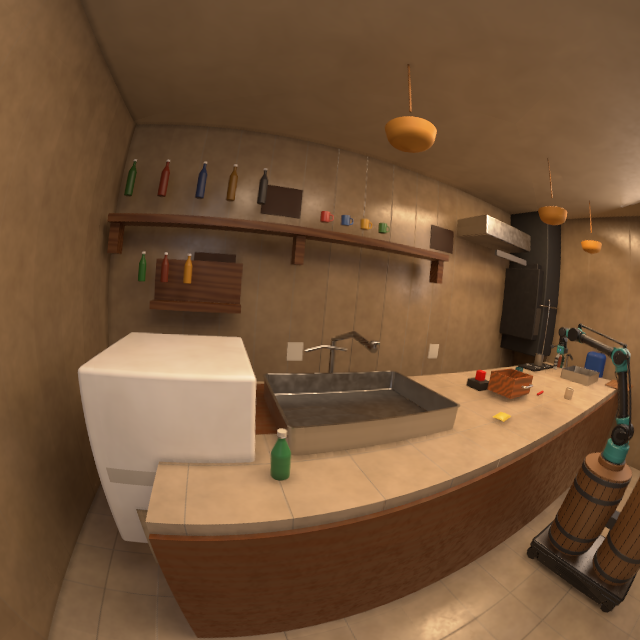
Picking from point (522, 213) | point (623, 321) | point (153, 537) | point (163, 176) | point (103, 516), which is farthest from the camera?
point (522, 213)

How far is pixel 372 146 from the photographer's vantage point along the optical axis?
225.0cm

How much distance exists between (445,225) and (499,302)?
4.512ft

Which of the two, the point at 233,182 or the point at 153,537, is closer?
the point at 153,537

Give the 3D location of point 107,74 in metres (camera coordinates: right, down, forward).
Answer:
(-1.328, -1.534, 0.982)

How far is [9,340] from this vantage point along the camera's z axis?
28.08 inches

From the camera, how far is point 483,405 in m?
1.593

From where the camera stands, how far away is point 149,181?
188.9 cm

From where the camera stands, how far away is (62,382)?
118.5cm

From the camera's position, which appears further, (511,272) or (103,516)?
(511,272)

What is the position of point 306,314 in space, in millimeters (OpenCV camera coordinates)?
(-116, -47, 2496)

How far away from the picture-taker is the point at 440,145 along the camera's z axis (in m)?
1.998

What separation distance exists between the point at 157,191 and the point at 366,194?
1.851m

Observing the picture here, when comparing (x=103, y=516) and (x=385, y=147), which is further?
(x=385, y=147)

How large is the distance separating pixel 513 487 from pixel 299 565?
3.657 feet

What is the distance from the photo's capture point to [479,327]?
326.0 centimetres

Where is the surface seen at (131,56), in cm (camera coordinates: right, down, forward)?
(-110.3, -154.2, 92.4)

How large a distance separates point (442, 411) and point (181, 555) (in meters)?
1.192

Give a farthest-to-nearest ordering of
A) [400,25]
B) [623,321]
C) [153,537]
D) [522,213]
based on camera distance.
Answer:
1. [522,213]
2. [623,321]
3. [400,25]
4. [153,537]

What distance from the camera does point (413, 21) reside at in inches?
30.64

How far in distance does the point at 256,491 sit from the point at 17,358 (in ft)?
3.916

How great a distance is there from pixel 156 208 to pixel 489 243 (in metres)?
3.407

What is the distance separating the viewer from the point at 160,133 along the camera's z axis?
183.6 centimetres
